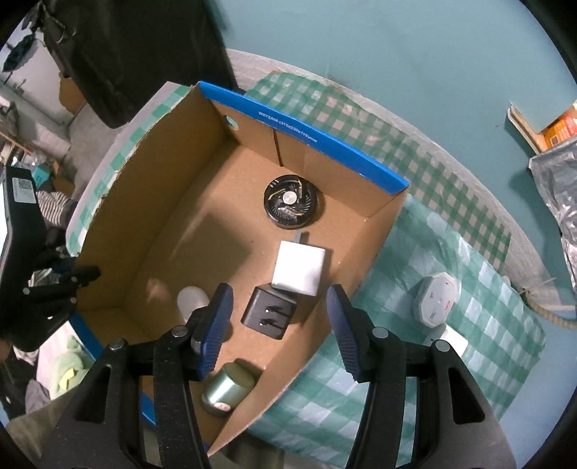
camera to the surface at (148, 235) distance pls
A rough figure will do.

Maybe 10 in.

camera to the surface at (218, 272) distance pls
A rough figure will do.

Maybe 10 in.

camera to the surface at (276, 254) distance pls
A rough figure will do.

Maybe 10 in.

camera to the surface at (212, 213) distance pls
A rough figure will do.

Maybe 11 in.

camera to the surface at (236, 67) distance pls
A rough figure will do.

Maybe 32 in.

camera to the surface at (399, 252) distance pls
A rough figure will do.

Maybe 10 in.

